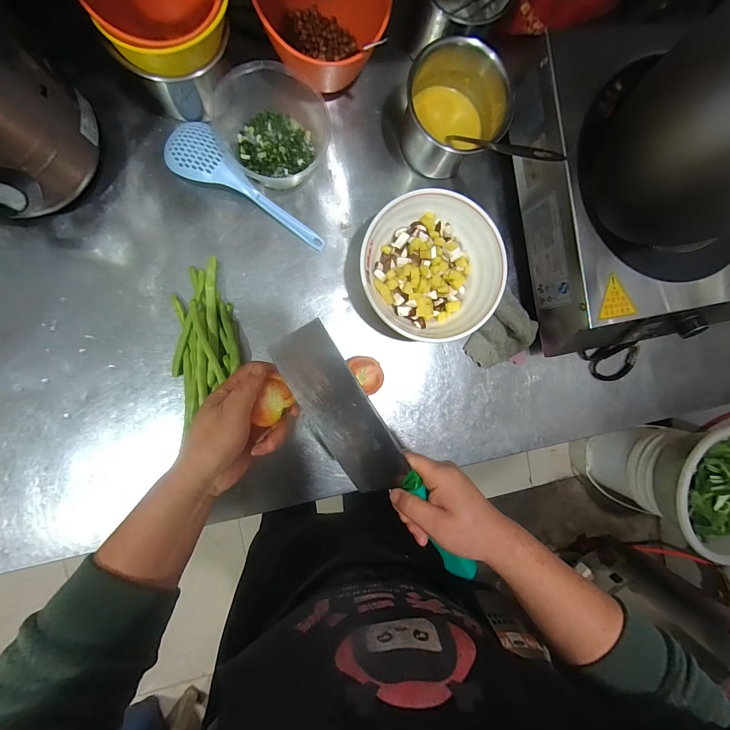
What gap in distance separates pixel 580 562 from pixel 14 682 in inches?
63.71

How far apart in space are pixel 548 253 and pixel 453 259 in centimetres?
13.1

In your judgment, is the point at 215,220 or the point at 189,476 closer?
the point at 189,476

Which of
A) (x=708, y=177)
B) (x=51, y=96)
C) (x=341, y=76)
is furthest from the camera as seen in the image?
(x=341, y=76)

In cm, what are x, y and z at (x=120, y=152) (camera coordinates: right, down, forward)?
(-33.2, -28.8, 45.0)

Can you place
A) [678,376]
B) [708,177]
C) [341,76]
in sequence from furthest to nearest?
[678,376], [341,76], [708,177]

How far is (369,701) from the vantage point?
20.3 cm

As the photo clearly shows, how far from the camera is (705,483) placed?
3.322 ft

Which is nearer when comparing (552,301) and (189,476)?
(189,476)

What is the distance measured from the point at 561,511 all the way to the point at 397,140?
1.561 m

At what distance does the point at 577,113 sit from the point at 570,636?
56.1 cm

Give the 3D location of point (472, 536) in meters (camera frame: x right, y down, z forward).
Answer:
(0.098, 0.157, 0.303)

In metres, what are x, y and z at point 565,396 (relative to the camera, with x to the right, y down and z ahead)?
(0.338, 0.053, 0.557)

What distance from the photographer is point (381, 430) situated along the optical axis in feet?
1.043

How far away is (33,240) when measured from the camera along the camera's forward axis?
43.3cm

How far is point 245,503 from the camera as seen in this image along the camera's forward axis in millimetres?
476

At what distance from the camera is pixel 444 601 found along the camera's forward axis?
0.337m

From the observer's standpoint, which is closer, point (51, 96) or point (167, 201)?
point (51, 96)

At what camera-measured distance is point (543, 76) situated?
1.347 ft

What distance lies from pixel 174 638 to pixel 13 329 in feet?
3.645

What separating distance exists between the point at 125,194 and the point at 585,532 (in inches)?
74.65

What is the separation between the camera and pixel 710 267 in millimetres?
456

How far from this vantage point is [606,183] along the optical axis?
422mm
